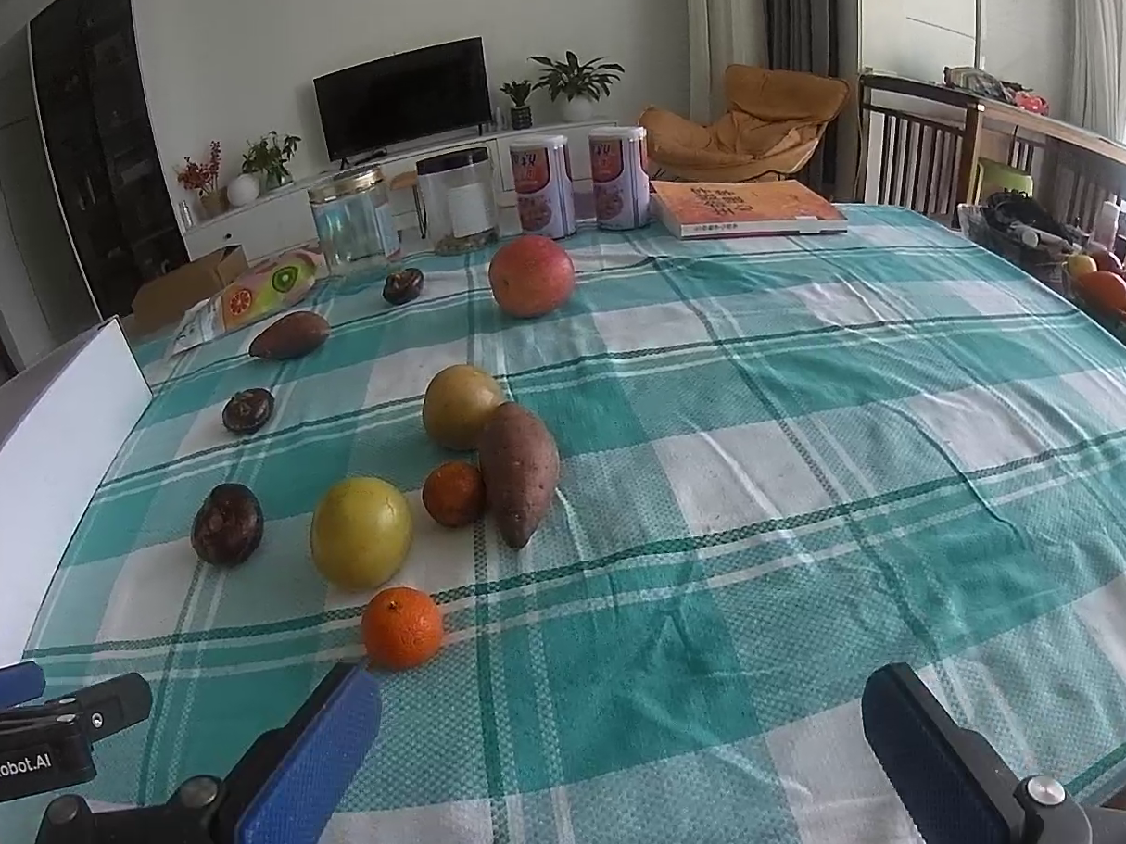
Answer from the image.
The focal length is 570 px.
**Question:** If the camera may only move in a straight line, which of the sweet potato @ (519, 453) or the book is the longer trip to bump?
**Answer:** the book

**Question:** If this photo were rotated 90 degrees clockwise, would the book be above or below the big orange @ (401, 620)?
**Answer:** below

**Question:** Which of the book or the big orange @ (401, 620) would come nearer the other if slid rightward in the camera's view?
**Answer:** the big orange

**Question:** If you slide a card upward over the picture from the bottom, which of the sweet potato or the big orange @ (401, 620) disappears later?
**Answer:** the sweet potato

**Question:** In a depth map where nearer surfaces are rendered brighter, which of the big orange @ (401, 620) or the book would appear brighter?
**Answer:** the big orange

